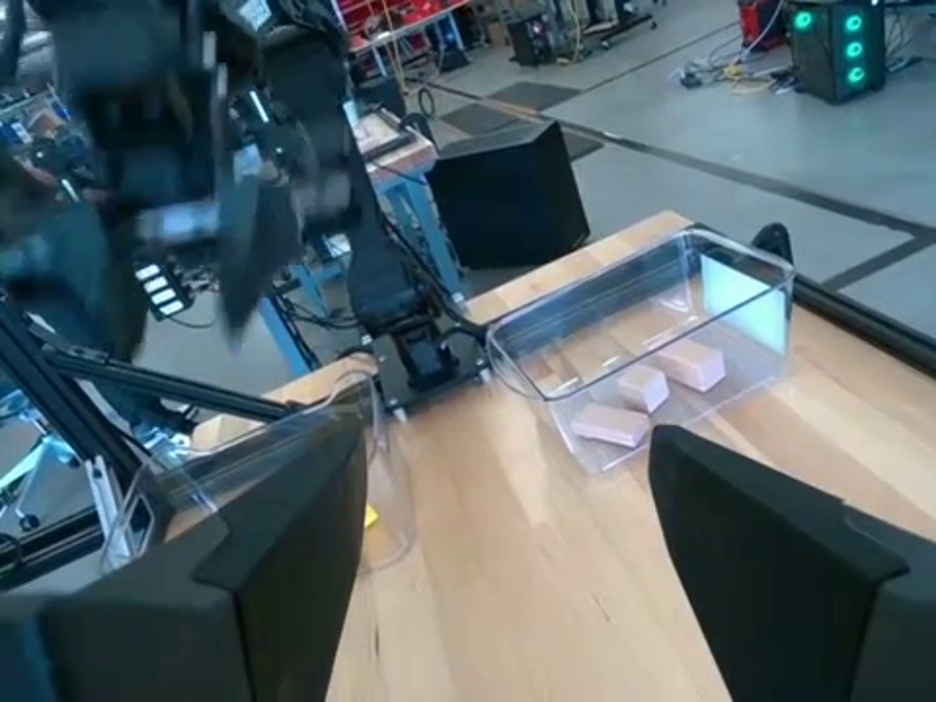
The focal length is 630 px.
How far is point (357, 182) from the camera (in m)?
0.612
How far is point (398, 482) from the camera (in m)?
0.620
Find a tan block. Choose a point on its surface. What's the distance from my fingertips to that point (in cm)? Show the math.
Where the fingertips would meet: at (518, 452), depth ≈ 10.9 cm
Tan block: at (691, 361), depth ≈ 56.0 cm
Ahead = object depth - fingertip depth = 56.0 - 10.9 = 45.1 cm
Right of the fingertips ≈ 19.8 cm
Down from the fingertips ≈ -0.4 cm
Distance = √(ahead² + right² + down²) = √(45.1² + 19.8² + (-0.4)²) = 49.3 cm
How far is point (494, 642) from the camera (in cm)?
43.8
